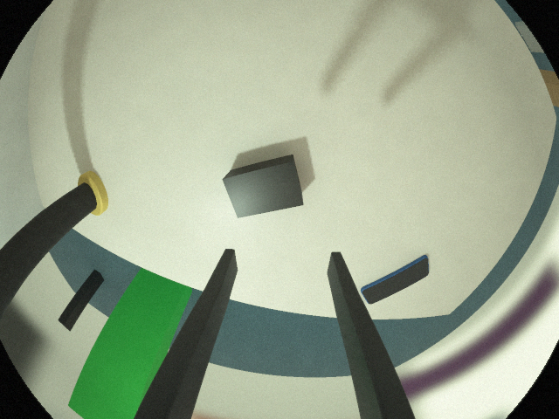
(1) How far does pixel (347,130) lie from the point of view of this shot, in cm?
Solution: 19.6
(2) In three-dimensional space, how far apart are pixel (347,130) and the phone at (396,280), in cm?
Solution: 29.4
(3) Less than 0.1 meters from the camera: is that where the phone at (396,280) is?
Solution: No
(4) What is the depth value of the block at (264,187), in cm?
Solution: 20.1
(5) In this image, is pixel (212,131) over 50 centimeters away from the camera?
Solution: No
